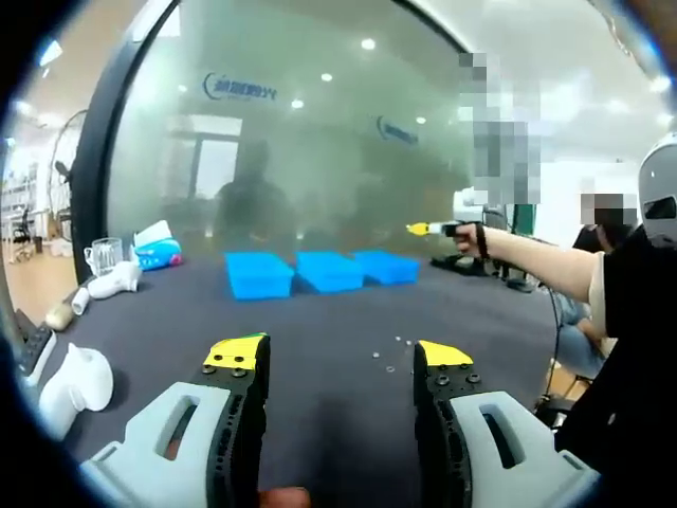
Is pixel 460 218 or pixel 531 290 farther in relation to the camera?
pixel 531 290

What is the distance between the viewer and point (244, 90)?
0.510 m

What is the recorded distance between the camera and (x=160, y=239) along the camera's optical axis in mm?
421

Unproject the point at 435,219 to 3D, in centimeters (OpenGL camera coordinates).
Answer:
(44.3, 12.6, -104.5)

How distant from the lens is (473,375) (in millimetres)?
66

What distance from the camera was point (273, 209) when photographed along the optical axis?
648 millimetres

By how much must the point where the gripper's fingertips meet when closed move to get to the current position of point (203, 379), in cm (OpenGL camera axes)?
(-4.6, 0.4, 6.9)

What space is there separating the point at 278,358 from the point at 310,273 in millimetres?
271

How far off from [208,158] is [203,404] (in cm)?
65.0

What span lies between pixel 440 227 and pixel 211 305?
0.479 meters

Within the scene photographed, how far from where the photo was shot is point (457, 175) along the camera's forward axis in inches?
43.09

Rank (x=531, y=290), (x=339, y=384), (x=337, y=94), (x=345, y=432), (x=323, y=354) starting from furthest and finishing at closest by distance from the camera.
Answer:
(x=337, y=94) → (x=531, y=290) → (x=323, y=354) → (x=339, y=384) → (x=345, y=432)

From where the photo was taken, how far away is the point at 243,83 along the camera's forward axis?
50.0cm

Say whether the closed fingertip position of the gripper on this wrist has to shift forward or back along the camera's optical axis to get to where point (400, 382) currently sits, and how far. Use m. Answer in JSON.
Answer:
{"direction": "forward", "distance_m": 0.086}

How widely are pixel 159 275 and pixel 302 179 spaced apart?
0.498m

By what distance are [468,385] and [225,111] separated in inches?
28.91

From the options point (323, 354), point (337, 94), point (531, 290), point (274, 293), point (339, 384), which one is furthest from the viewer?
point (337, 94)

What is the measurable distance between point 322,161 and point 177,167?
45.7 centimetres

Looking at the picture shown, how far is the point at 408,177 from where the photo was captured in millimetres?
904

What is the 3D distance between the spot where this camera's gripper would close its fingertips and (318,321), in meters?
0.231

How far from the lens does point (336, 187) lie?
74.3cm

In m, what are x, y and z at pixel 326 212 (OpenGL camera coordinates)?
(-0.064, 0.109, -0.741)

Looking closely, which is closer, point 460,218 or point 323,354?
point 323,354

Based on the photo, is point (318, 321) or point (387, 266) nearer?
point (318, 321)

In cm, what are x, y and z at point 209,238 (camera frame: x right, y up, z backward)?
(-39.0, 1.8, -56.3)

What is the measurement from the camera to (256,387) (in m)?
0.065

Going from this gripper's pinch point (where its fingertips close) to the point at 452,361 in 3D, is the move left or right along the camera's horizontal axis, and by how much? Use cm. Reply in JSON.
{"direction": "right", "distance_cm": 4.8}
